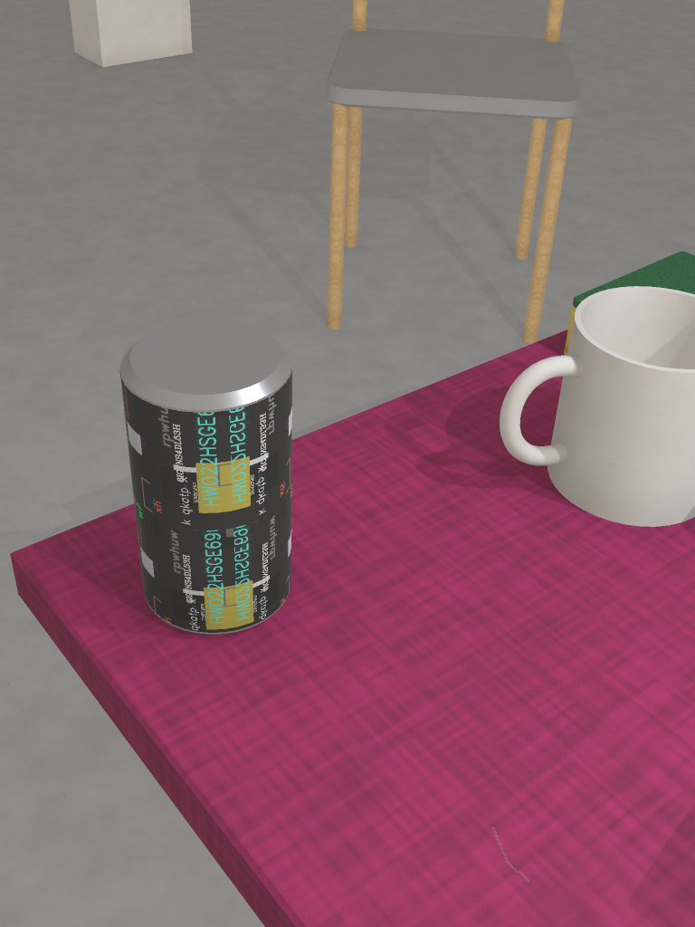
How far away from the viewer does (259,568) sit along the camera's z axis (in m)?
0.43

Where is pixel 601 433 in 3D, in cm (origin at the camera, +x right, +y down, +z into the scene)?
(12.2, -1.5, 50.3)

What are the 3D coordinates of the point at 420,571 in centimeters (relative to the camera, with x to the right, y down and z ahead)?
(3.4, 5.0, 49.0)

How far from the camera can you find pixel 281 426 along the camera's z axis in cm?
40.7

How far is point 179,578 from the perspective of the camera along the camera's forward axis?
431 mm

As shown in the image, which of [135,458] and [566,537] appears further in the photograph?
[566,537]

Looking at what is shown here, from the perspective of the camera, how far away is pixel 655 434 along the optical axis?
1.610ft

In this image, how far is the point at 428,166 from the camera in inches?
109.17

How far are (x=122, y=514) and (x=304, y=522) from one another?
9.0 centimetres

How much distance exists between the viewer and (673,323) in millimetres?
544

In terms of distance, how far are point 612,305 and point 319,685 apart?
0.822ft

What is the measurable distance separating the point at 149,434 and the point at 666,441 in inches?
9.62

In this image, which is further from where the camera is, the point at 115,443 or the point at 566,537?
the point at 115,443

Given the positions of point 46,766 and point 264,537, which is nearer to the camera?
point 264,537

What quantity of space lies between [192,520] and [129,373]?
0.06m

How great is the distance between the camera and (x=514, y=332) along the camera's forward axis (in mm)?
2054

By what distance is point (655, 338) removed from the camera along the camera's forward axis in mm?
552

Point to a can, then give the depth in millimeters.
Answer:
(211, 472), 397 millimeters
